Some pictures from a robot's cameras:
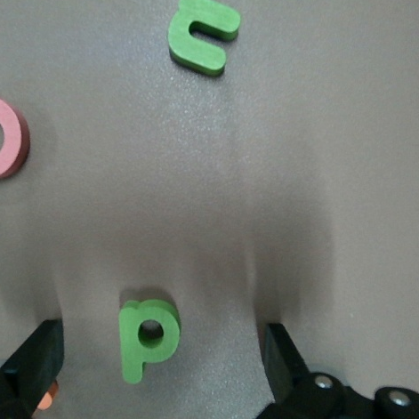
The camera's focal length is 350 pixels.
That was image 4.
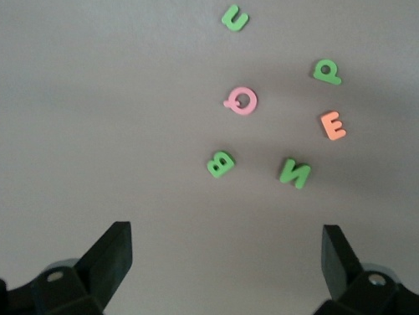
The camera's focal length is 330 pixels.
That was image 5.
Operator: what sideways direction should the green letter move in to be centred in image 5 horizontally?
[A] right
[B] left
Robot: B
